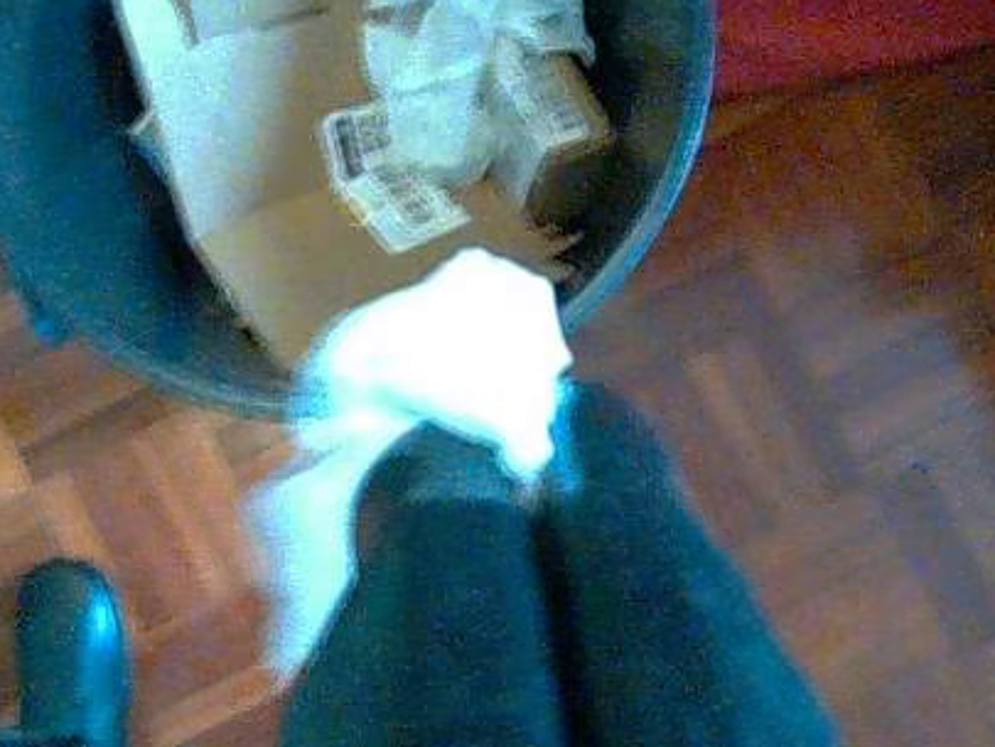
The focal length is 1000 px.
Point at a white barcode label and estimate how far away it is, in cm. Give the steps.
Location: (404, 207)
Endpoints: (332, 116), (430, 239)
Apparent size = sqrt((430 - 332)**2 + (239 - 116)**2) = 157 px
Real size ~ 7.8 cm
Distance from the camera = focal length * real size / apparent size = 1000 * 7.8 / 157 = 49.7 cm
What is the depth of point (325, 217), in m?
0.497
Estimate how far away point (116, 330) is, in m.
0.396
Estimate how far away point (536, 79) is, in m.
0.465
